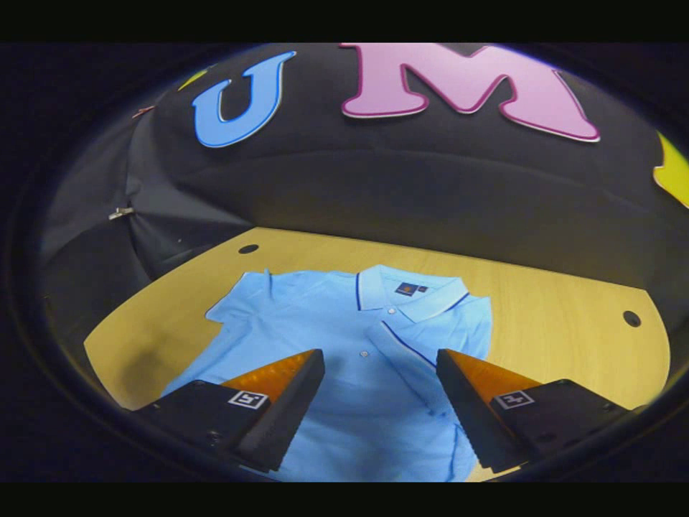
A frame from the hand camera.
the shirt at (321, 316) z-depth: 0.298 m
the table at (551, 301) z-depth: 0.248 m
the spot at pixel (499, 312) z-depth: 0.259 m
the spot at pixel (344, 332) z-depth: 0.265 m
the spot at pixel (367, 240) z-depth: 0.499 m
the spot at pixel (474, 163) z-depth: 0.258 m
